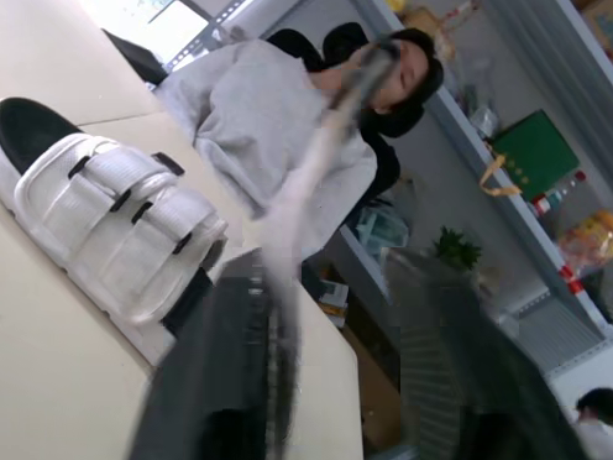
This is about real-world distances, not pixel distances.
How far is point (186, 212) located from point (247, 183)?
754mm

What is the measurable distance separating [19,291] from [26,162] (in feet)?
0.232

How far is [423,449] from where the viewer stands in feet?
0.257

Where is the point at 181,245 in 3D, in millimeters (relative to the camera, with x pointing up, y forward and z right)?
(-9, 274, -71)

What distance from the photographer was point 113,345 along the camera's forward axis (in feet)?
0.881

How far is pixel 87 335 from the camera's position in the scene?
0.256 m

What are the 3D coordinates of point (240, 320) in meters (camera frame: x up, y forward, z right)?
(-0.013, 0.069, -0.009)

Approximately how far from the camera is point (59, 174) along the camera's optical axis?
25.9 centimetres

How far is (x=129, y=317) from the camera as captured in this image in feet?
0.889

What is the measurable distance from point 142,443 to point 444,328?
4.4 cm

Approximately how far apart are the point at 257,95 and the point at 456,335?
105.1cm

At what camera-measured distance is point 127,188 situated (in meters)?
0.261

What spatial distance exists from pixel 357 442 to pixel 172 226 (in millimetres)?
334

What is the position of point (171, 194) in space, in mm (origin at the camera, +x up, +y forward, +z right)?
(19, 266, -74)

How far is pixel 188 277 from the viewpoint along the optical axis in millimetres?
281

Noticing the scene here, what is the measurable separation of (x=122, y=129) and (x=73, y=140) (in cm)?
19.9

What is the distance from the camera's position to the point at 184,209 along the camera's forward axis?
27.0 centimetres

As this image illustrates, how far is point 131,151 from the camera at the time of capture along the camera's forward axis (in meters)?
0.268
